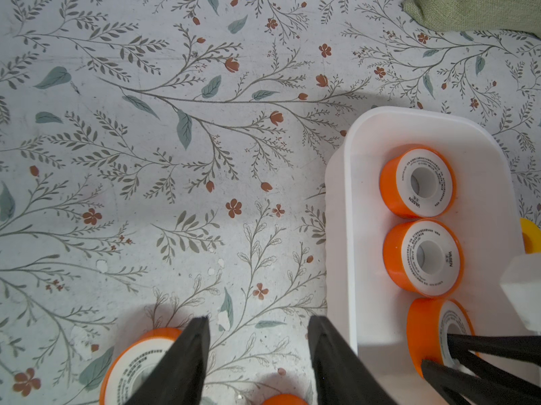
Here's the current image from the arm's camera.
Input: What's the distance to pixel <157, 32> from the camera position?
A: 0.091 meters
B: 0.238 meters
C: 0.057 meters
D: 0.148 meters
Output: B
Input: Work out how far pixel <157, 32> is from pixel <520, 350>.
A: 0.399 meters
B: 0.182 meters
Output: A
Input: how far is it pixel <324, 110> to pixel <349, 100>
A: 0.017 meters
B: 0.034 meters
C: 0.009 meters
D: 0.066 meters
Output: B
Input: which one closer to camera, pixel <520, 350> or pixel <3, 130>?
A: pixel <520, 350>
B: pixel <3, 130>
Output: A
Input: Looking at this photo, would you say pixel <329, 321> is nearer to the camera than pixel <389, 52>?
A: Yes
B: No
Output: A
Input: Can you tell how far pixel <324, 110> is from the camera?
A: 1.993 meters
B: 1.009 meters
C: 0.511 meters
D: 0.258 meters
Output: D
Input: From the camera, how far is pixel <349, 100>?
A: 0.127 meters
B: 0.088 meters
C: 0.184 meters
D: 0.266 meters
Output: D
